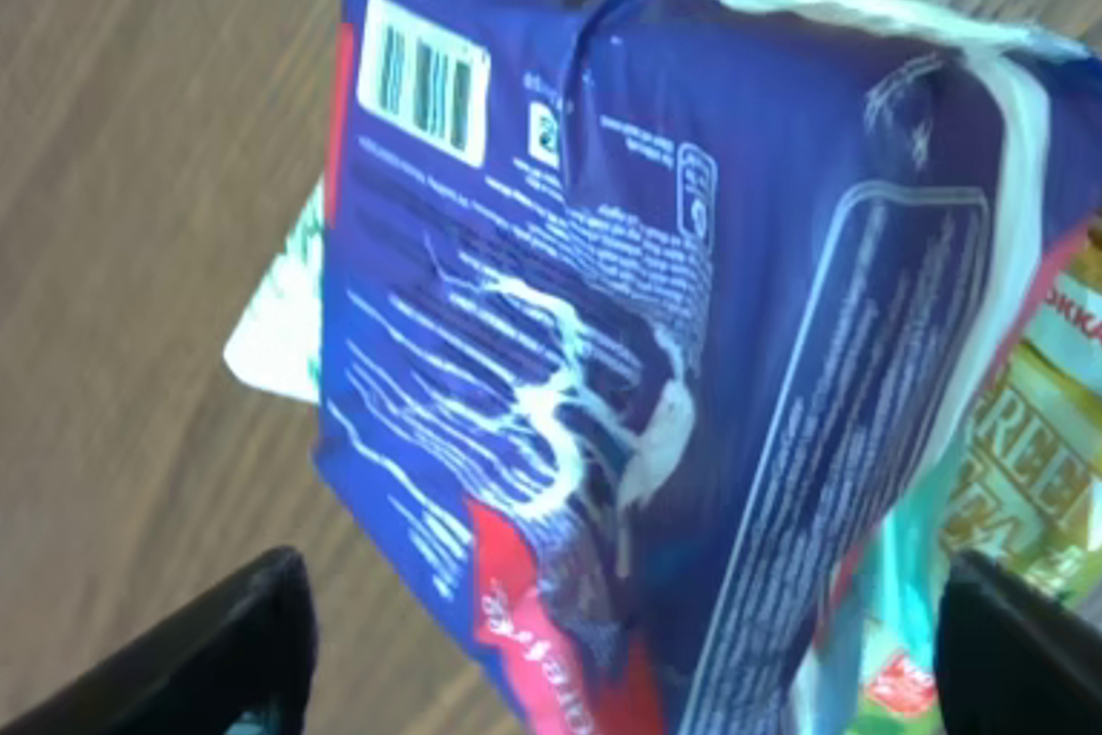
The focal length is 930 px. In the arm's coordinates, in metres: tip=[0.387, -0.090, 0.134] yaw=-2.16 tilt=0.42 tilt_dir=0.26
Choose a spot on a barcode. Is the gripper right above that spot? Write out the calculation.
Barcode: at (420, 90)
Going straight down, the gripper lands at: (679, 509)
Error right in the image ≈ -0.049 m
Error up in the image ≈ 0.052 m
Image right, in the arm's axes = (cos(yaw), sin(yaw)) = (cos(-2.16), sin(-2.16)) = (-0.556, -0.831)
Image up, in the arm's axes = (-sin(yaw), cos(yaw)) = (0.831, -0.556)
Move = error right × image right + error up × image up = -0.049 × (-0.556, -0.831) + 0.052 × (0.831, -0.556) = (0.070, 0.012) m
Target = tip + move = (0.387, -0.090) + (0.070, 0.012) = (0.457, -0.078) m
Length of the move = √(0.070² + 0.012²) = 0.071 m
Lined up (within 0.02 m)? 0.071 ≥ 0.02, so no
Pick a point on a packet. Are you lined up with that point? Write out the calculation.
Packet: at (721, 188)
Going straight down, the gripper lands at: (679, 509)
Error right in the image ≈ 0.005 m
Error up in the image ≈ 0.041 m
Image right, in the arm's axes = (cos(yaw), sin(yaw)) = (cos(-2.16), sin(-2.16)) = (-0.556, -0.831)
Image up, in the arm's axes = (-sin(yaw), cos(yaw)) = (0.831, -0.556)
Move = error right × image right + error up × image up = 0.005 × (-0.556, -0.831) + 0.041 × (0.831, -0.556) = (0.031, -0.027) m
Target = tip + move = (0.387, -0.090) + (0.031, -0.027) = (0.418, -0.117) m
Length of the move = √(0.031² + (-0.027)²) = 0.041 m
Lined up (within 0.02 m)? 0.041 ≥ 0.02, so no
